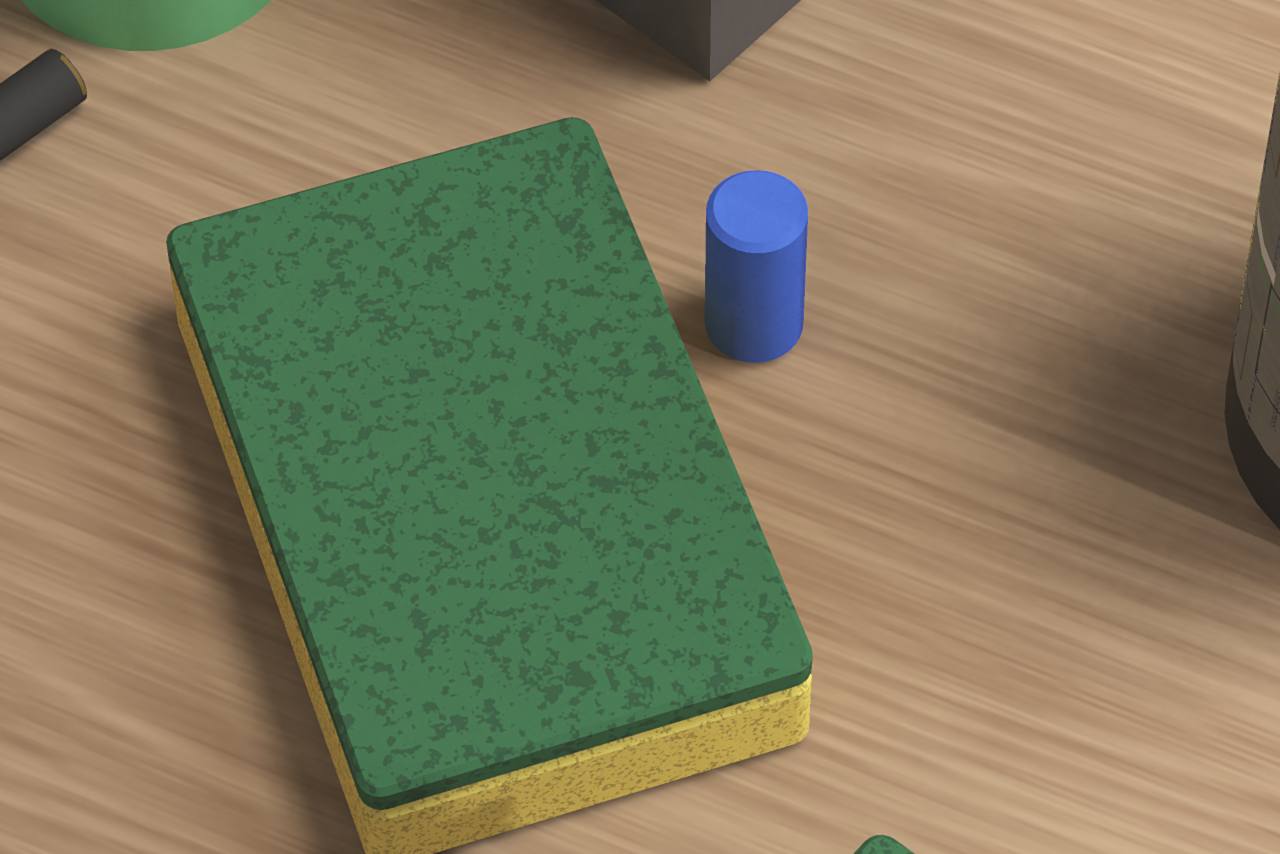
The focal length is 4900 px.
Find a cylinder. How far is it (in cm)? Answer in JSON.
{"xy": [755, 265], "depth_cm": 77.2}
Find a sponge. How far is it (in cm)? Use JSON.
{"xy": [487, 490], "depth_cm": 75.4}
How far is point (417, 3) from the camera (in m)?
0.838
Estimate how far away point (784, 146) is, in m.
0.821
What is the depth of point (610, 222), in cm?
78.2
